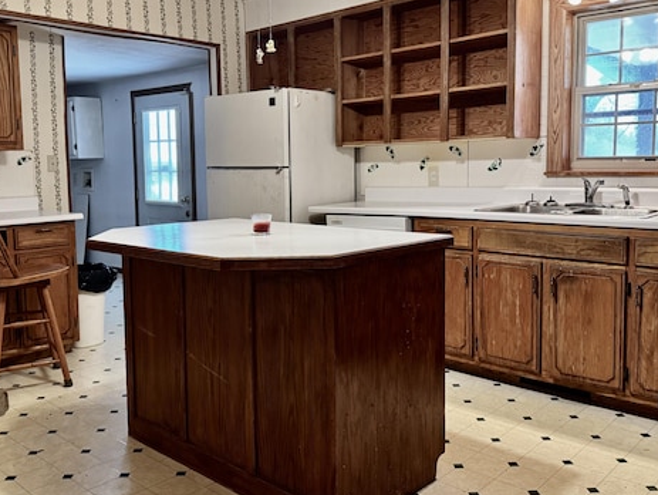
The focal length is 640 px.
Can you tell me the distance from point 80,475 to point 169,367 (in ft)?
1.74

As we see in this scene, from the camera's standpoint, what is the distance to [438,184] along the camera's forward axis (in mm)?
4287

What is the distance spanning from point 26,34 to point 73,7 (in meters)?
0.47

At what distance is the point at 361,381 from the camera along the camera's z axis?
6.85 ft

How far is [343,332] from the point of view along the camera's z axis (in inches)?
78.8

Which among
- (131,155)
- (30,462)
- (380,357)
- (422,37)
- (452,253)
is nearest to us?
(380,357)

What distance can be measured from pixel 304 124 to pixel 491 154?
1225 millimetres

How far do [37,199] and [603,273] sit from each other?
3.50 m

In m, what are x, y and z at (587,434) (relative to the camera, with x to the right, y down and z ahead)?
(1.13, 0.82, 2.88)

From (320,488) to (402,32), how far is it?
3210 mm

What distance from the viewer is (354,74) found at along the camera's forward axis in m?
4.57

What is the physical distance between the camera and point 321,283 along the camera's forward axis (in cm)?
200

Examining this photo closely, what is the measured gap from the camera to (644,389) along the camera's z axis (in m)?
2.99

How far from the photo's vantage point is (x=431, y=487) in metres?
2.42

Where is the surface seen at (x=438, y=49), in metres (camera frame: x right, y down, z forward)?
(0.69, -1.26, 4.06)

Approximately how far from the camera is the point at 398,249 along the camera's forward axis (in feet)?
7.01

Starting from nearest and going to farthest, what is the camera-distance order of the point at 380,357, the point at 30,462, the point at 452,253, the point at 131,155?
the point at 380,357, the point at 30,462, the point at 452,253, the point at 131,155

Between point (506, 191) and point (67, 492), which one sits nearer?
point (67, 492)

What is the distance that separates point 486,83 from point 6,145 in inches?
117

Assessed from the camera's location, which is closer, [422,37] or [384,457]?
[384,457]

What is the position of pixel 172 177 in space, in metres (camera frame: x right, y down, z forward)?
(-1.60, -0.72, 6.49)

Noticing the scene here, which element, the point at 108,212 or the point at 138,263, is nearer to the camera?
the point at 138,263

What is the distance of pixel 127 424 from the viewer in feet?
9.80
